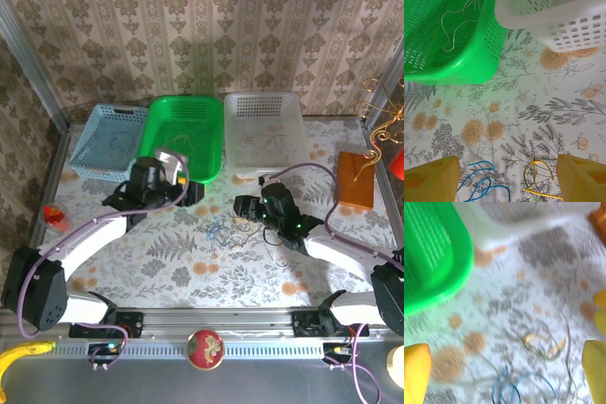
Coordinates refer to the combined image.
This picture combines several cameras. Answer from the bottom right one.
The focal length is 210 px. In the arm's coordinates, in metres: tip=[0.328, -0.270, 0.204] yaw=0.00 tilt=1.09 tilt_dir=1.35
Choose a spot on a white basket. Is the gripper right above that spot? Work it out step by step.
White basket: at (538, 224)
Spot straight below the gripper: (446, 391)
Error right in the image: about 0.074 m
Error up in the image: about 0.184 m
Image right, in the arm's axes = (cos(yaw), sin(yaw)) = (cos(0.00), sin(0.00)) = (1.000, 0.000)
Image up, in the arm's axes = (-sin(yaw), cos(yaw)) = (0.000, 1.000)
Move = error right * image right + error up * image up = 0.074 * (1.000, 0.000) + 0.184 * (0.000, 1.000) = (0.074, 0.184) m
Target = tip + move = (0.328, -0.270) + (0.074, 0.184) = (0.402, -0.086) m
Length of the move = sqrt(0.074^2 + 0.184^2) = 0.198 m
Lined up (within 0.02 m)? 0.198 >= 0.02, so no
